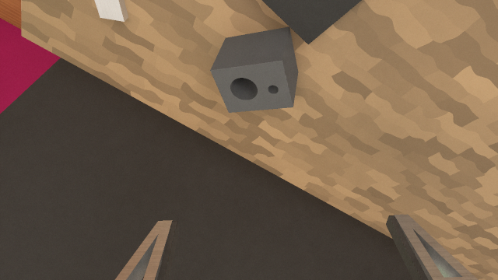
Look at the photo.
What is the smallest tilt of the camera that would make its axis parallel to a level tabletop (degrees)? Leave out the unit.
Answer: 40
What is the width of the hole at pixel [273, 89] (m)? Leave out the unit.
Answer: 0.011
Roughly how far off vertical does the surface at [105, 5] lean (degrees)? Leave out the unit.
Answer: 90
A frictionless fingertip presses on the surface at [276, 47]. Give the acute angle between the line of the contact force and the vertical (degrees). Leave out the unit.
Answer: 90
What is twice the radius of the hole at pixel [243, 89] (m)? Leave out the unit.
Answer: 0.030
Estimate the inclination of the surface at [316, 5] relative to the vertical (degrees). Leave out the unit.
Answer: 90
